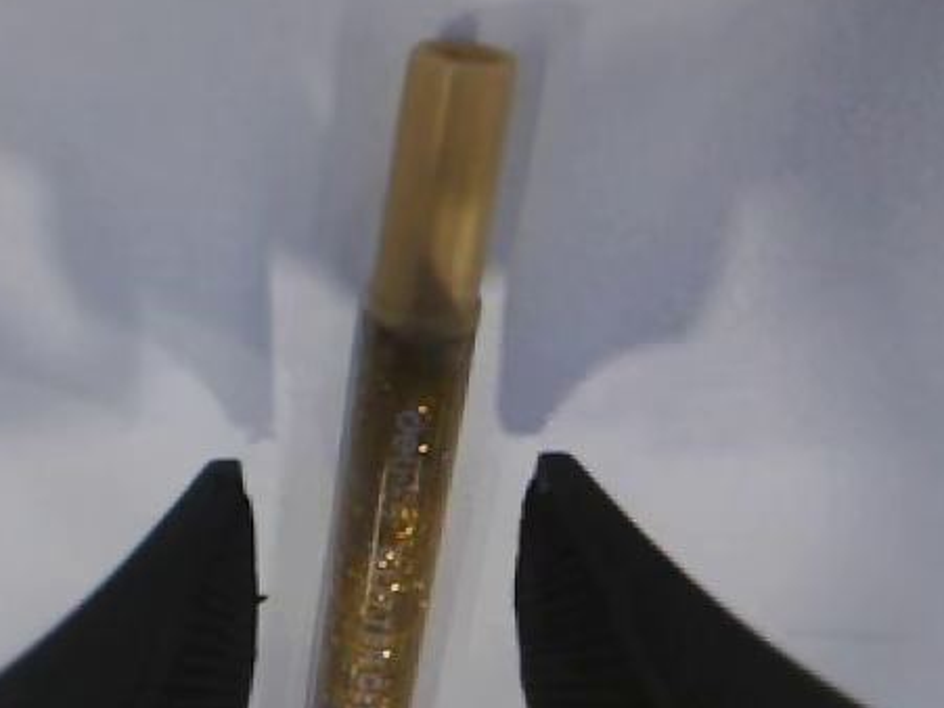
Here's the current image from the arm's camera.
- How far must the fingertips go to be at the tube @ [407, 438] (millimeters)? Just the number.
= 7
